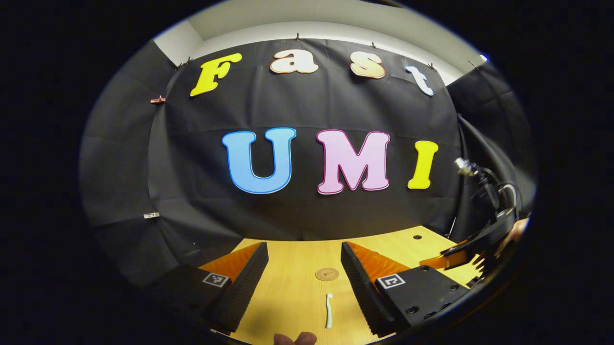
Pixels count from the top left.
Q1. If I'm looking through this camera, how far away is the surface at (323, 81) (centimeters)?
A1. ~61.5 cm

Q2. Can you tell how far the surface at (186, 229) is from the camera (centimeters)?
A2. ~57.0 cm

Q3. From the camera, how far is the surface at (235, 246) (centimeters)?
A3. ~73.0 cm

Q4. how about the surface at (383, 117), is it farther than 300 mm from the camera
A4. yes

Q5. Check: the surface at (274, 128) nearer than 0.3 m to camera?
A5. no

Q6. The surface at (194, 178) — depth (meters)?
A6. ~0.630 m

